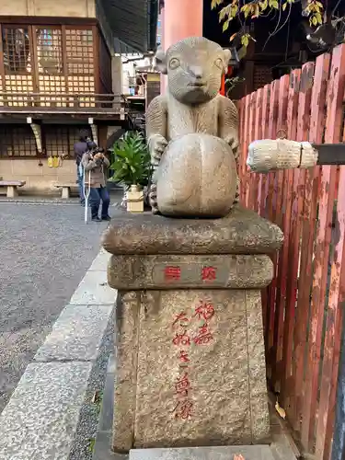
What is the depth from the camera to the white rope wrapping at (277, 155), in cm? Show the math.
Opposite edges: (246, 156), (318, 154)
Actual size across the line of sight ≈ 17.4 cm
Apparent size = √((318 − 246)² + (156 − 154)²) = 72 px
Focal length ≈ 390 px
Depth = focal length × actual size / apparent size = 390 × 17.4 / 72 = 94.2 cm
